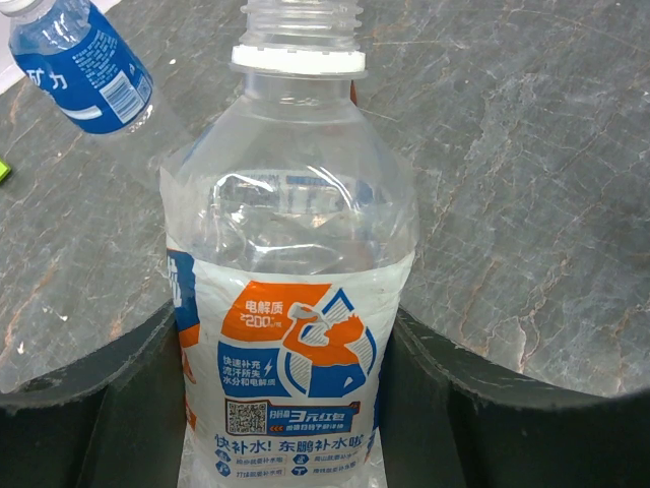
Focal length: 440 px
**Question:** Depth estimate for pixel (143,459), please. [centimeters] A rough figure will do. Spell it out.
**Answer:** eight centimetres

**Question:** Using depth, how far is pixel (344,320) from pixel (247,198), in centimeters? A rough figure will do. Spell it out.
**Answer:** three centimetres

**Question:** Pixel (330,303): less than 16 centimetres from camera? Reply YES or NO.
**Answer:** YES

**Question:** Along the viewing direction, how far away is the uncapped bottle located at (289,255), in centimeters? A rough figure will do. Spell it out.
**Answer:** nine centimetres

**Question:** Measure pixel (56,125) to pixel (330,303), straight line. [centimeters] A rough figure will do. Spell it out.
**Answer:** fifty centimetres

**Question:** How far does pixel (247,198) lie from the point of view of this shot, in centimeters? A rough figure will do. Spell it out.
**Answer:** nine centimetres

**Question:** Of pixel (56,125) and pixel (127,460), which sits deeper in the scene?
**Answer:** pixel (56,125)

